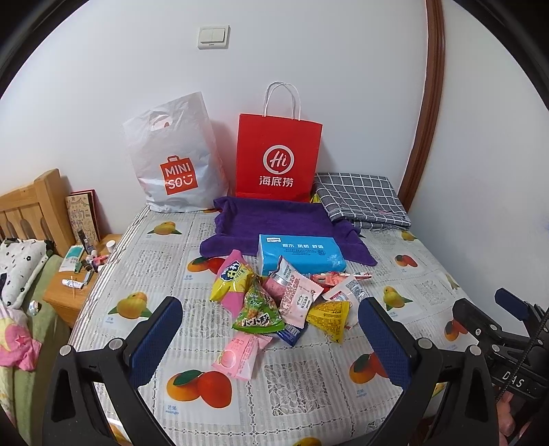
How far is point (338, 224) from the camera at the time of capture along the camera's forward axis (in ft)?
1.850

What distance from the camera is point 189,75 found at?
1.467 ft

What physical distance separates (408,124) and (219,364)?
93.8 centimetres

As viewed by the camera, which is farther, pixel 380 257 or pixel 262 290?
pixel 380 257

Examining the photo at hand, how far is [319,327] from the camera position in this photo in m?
0.289

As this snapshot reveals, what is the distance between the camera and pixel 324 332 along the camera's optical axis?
0.980ft

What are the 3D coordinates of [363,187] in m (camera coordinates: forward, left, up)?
(0.696, -0.337, 0.185)

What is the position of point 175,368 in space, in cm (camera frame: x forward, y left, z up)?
(21.9, 12.5, -17.3)

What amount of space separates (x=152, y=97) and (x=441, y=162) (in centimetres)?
102.5

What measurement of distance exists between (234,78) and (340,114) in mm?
357

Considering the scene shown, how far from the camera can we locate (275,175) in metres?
0.576

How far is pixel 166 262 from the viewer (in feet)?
1.278

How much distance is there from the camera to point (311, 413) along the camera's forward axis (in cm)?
19.0

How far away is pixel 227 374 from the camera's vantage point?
227mm

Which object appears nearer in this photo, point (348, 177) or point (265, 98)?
point (265, 98)

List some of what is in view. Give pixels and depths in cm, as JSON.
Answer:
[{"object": "green triangular pack", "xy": [257, 315], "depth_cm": 26.5}, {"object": "blue tissue box", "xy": [300, 254], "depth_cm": 36.9}, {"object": "purple towel", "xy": [270, 223], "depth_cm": 55.7}, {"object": "white Miniso plastic bag", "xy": [175, 161], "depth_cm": 47.3}, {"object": "pink packet", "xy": [240, 353], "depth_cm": 23.9}, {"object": "folded grey checked cloth", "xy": [360, 199], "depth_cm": 65.8}]

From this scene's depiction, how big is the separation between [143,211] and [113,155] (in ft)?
0.867

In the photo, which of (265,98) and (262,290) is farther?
(265,98)
